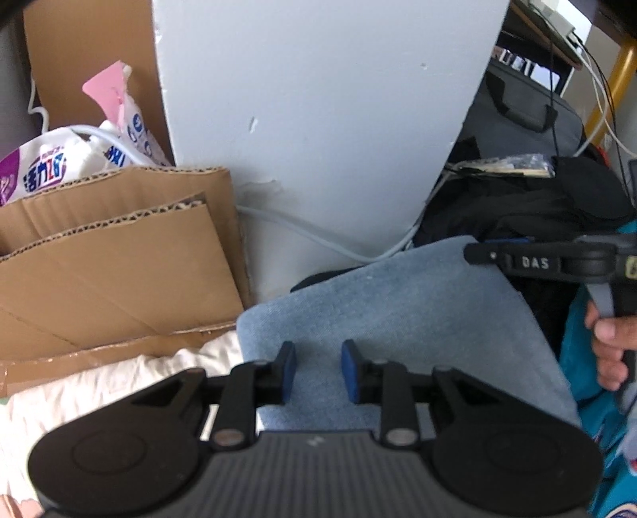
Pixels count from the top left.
Operator: Locate any cardboard and estimate the distance from the camera (meters).
Robot: (119, 271), 0.156 meters
Operator: In this picture, how far from the camera is the point at (548, 377)? (Unit: meters) Answer in a sentence.
Robot: That's 0.150 meters.
Operator: Distance, the point at (485, 175) to the folded denim at (417, 302)? (Unit: meters) Answer in a sentence.
Robot: They're about 0.312 meters apart.
Operator: Out of the point at (403, 489) and the point at (188, 411), which is closer in? Answer in a sentence.
Robot: The nearer one is the point at (403, 489).
